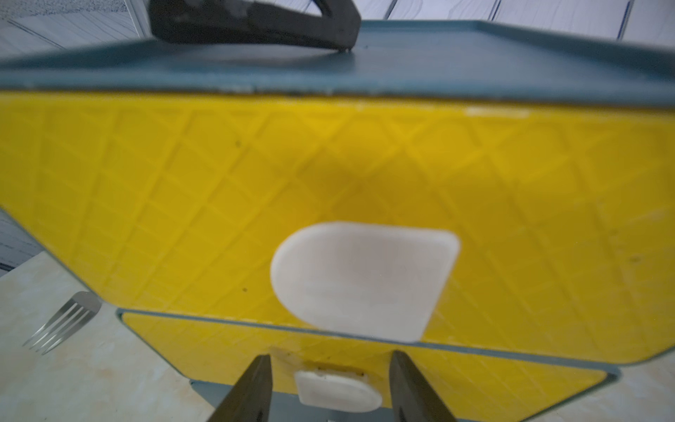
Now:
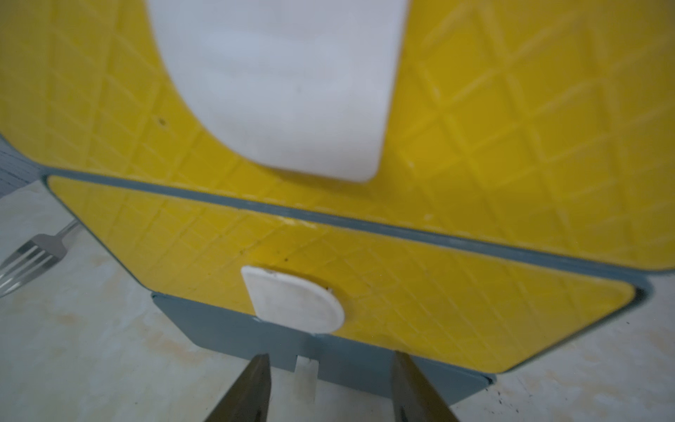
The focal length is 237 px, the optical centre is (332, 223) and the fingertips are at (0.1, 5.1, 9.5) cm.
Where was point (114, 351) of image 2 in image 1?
[149, 403]
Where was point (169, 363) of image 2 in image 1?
[200, 414]
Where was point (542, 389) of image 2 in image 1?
out of view
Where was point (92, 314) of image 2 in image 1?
[128, 367]
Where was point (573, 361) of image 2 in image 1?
[582, 410]
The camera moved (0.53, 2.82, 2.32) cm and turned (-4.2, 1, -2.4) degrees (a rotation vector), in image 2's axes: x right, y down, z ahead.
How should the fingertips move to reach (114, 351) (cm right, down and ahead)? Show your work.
In image 1: (149, 403)
Lens distortion: small
Corrected for the turn = (149, 403) rotated by (4.2, -1, 2.4) degrees = (145, 372)
Disparity in x = 145 - 114 = 31 px
Pixels from centre = 145 - 332 = -187 px
Depth = (focal length * move right - pixels from centre * move ahead) / disparity = (237 * 0.53 - (-187) * 2.32) / 31 = (125.61 - (-433.84)) / 31 = 559.45 / 31 = 18.0 cm
Right of the camera ~ -16.7 cm
Down from the camera ~ 9.0 cm
From the fingertips = (right, down, depth) - fingertips = (-16.7, 9.0, 18.0) - (0.1, 5.1, 9.5) = (-16.8, 3.9, 8.5) cm
Would the fingertips close on that exact spot? no
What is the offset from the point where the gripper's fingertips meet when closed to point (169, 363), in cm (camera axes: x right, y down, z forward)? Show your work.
In image 1: (200, 414)
Lens distortion: small
Corrected for the turn = (200, 414) rotated by (4.2, -1, 2.4) degrees = (194, 383)
Disparity in x = 194 - 169 = 25 px
Pixels from centre = 194 - 332 = -138 px
Depth = (focal length * move right - pixels from centre * move ahead) / disparity = (237 * 0.53 - (-138) * 2.32) / 25 = (125.61 - (-320.16)) / 25 = 445.77 / 25 = 17.8 cm
Right of the camera ~ -12.3 cm
Down from the camera ~ 9.8 cm
From the fingertips = (right, down, depth) - fingertips = (-12.3, 9.8, 17.8) - (0.1, 5.1, 9.5) = (-12.4, 4.7, 8.3) cm
Would the fingertips close on that exact spot? no
